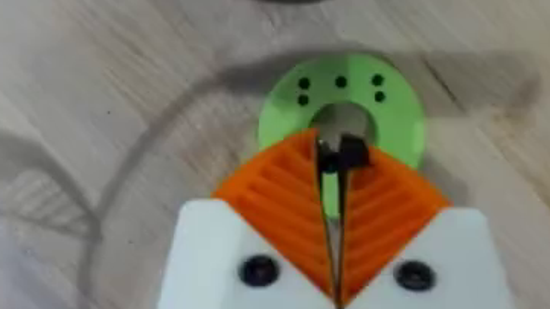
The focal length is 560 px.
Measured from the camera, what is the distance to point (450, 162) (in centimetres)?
30.9

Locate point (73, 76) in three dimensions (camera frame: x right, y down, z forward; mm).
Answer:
(-106, -42, 306)

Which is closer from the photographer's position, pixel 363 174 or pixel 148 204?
pixel 363 174

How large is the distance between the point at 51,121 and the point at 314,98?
0.14 metres

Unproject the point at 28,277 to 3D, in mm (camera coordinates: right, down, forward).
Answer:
(-134, 67, 323)

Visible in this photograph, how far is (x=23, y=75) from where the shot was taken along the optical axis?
1.005 ft

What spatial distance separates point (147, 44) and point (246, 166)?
0.15 m

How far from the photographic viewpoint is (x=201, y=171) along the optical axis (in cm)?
31.2

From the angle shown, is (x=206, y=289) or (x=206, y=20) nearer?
(x=206, y=289)

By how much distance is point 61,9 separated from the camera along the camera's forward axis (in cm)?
30.1

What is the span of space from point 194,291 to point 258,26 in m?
0.19

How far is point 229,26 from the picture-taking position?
0.984 ft

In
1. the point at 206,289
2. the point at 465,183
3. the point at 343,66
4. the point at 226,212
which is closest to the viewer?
the point at 206,289

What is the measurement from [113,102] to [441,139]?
18.1 centimetres

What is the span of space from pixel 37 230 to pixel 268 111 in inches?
5.66

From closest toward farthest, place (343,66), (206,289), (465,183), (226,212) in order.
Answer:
(206,289) → (226,212) → (343,66) → (465,183)

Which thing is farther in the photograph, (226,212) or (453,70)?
(453,70)

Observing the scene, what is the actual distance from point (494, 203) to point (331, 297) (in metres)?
0.21

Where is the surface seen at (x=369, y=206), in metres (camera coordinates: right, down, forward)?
(0.029, 0.016, 0.167)

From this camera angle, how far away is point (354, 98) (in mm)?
285

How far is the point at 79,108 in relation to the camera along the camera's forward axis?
30.9 cm

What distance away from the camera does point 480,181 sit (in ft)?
1.02

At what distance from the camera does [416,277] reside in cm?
13.7
